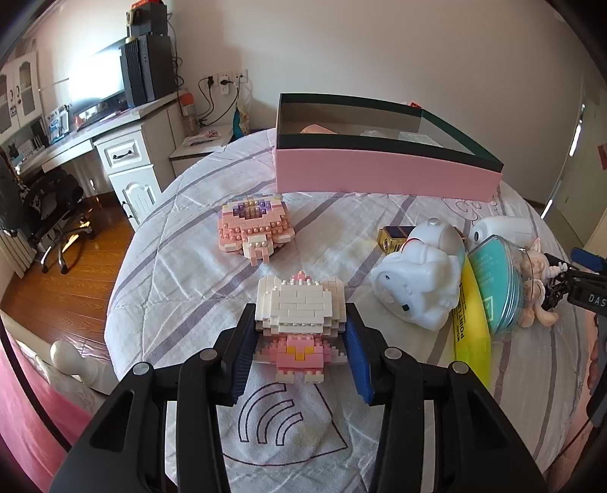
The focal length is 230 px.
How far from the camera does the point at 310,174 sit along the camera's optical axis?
0.206m

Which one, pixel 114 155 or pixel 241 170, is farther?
pixel 114 155

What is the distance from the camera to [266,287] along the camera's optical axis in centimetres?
12.0

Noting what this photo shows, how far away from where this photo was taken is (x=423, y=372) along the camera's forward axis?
0.217 ft

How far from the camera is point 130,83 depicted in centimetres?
67.2

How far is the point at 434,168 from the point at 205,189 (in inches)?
9.32

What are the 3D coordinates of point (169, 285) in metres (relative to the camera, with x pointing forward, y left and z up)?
(0.138, 0.086, -0.024)

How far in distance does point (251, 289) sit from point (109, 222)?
181.6 cm

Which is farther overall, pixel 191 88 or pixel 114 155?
pixel 191 88

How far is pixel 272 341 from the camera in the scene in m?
0.102

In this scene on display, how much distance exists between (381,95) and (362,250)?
142.8cm

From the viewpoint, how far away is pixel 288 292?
0.109m

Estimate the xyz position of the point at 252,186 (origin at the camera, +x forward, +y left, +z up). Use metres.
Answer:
(0.223, 0.045, 0.063)

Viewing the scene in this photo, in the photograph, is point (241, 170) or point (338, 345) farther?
point (241, 170)

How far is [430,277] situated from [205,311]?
0.407 feet

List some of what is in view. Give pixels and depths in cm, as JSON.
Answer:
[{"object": "pink box", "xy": [379, 174], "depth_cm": 20.9}, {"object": "battery", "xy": [392, 235], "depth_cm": 15.9}, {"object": "teal round case", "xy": [497, 284], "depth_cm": 10.2}, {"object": "yellow tube", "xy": [470, 330], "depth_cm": 10.0}, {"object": "white toy", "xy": [421, 280], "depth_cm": 10.3}]

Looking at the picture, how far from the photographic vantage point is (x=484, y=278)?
0.114 m

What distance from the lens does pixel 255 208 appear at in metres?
0.162
